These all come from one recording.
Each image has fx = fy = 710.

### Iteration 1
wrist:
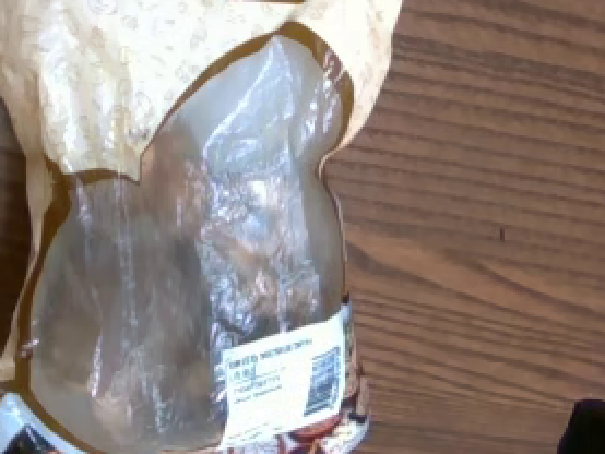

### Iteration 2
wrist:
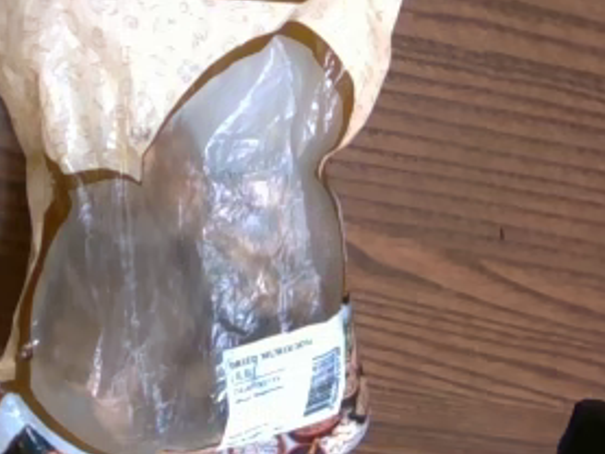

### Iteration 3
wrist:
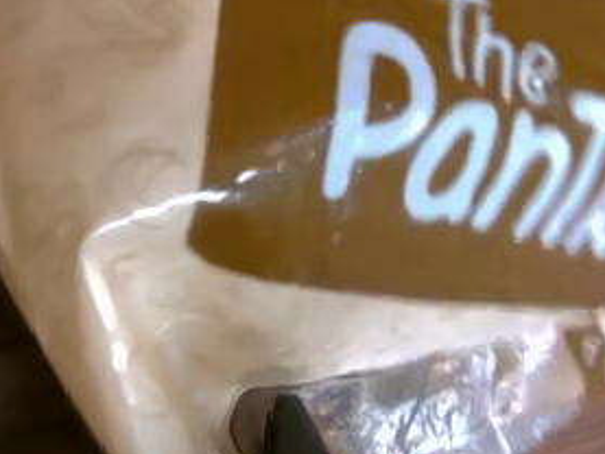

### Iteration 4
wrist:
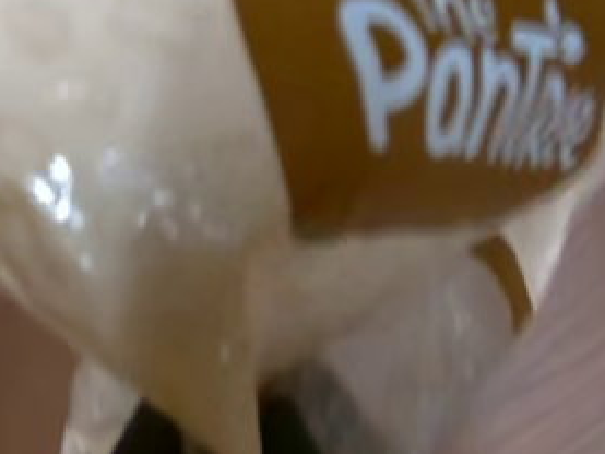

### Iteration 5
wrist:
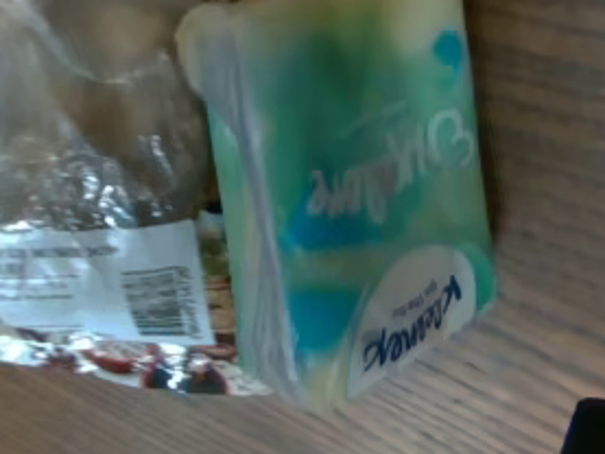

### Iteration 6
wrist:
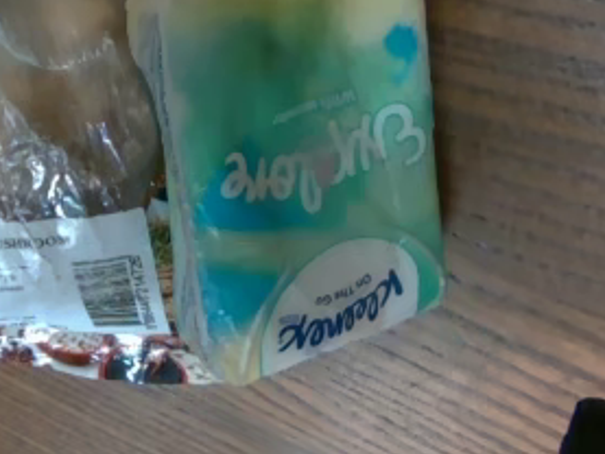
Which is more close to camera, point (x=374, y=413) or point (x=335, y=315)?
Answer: point (x=335, y=315)
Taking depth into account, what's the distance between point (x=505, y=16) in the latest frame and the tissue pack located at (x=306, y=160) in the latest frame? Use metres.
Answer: 0.052 m
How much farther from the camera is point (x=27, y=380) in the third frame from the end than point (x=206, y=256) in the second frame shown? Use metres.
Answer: 0.182 m
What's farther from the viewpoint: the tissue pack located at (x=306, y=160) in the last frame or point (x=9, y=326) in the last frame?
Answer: point (x=9, y=326) in the last frame
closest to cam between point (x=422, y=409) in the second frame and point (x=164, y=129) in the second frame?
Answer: point (x=164, y=129) in the second frame
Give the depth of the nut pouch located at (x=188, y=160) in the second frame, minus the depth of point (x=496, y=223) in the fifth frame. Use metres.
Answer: 0.027 m
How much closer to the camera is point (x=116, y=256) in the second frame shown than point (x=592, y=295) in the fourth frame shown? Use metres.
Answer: 0.168 m
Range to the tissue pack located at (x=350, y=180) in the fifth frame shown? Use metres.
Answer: 0.125 m
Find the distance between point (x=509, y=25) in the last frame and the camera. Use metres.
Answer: 0.143 m
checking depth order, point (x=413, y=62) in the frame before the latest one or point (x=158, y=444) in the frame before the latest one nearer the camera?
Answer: point (x=413, y=62) in the frame before the latest one
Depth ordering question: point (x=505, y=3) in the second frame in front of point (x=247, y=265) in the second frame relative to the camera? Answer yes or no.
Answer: no
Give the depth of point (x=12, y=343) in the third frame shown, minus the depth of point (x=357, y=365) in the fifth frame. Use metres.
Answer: -0.039 m
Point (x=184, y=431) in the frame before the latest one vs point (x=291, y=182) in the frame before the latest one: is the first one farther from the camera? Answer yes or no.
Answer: yes
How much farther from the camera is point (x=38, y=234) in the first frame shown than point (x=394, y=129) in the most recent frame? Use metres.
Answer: 0.054 m
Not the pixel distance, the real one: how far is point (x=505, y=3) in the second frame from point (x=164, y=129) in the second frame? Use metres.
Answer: 0.160 m
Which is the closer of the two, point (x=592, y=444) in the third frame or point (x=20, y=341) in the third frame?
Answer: point (x=20, y=341) in the third frame
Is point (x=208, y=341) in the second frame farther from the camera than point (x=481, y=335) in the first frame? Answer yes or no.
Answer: no
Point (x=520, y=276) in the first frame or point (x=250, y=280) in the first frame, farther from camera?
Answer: point (x=520, y=276) in the first frame
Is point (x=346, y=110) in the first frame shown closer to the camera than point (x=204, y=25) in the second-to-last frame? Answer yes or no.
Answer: no
